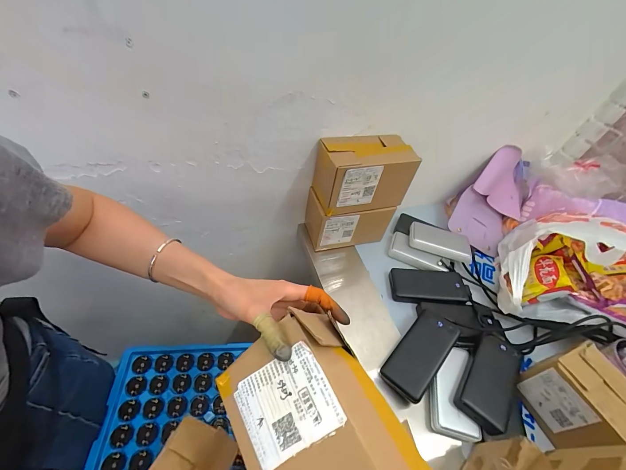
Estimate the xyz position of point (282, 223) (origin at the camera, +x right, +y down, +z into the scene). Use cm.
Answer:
(-7.7, -2.8, 69.6)

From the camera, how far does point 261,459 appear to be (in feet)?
0.836

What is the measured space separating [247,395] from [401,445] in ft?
0.489

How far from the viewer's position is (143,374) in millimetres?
537

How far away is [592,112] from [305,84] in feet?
2.688

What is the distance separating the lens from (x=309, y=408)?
24.9 centimetres

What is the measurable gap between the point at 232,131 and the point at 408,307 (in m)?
0.493

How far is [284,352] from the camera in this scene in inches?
10.57

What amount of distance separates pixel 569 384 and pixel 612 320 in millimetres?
175

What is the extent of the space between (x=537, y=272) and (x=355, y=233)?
0.387 metres

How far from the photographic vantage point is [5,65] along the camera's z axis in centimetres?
32.2

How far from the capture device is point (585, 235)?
0.486 meters

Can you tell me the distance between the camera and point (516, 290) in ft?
1.676

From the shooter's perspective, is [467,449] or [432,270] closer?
[467,449]

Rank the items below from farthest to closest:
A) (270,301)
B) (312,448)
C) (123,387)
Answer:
(123,387) → (270,301) → (312,448)

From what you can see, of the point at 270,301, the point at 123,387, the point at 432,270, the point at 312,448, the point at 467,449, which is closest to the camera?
the point at 312,448

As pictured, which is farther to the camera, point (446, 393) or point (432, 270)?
point (432, 270)

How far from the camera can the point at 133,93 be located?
382 millimetres

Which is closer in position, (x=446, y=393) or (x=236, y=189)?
(x=446, y=393)

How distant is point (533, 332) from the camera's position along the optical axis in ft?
1.926

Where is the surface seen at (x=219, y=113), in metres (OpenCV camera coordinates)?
(-0.148, -0.192, 0.439)

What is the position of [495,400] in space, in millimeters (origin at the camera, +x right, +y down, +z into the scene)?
(300, 272, 456)

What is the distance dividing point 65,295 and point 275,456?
1.966 feet
